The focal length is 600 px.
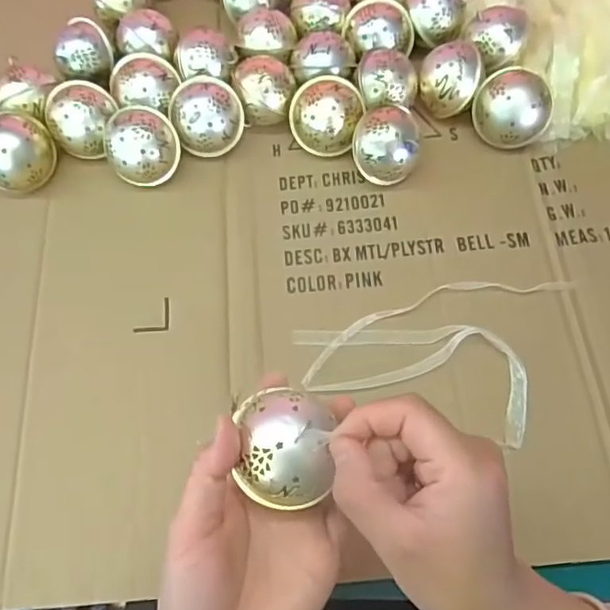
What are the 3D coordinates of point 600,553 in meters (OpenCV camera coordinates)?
(0.184, 0.155, 0.370)

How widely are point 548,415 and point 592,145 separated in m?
0.24

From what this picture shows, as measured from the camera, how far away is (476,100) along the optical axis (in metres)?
0.48

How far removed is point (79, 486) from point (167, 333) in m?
0.12

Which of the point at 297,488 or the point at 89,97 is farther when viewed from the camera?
the point at 89,97

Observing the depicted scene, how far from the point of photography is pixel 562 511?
1.247 ft

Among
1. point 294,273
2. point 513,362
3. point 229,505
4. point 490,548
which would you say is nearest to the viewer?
point 490,548

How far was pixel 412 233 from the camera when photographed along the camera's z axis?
1.552ft

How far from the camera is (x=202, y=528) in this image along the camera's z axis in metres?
0.27

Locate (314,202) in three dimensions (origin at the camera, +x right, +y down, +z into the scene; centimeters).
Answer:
(0.8, -8.5, 49.0)

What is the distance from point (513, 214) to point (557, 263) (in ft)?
0.17

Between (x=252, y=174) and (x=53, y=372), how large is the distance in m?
0.22

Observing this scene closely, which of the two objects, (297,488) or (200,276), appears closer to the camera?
(297,488)

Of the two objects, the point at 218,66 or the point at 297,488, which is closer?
the point at 297,488

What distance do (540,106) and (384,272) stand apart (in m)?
0.18

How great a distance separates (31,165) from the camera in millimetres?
474

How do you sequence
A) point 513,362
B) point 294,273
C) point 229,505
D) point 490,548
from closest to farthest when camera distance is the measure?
point 490,548
point 229,505
point 513,362
point 294,273

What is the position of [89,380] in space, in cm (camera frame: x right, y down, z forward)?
(-15.7, 5.5, 43.2)

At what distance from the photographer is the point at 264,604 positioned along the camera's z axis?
0.920 ft

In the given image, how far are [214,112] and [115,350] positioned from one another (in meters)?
0.20

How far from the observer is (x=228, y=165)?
50.6cm

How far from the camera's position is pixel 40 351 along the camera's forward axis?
1.450 feet

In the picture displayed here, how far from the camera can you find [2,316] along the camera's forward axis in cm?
45.4
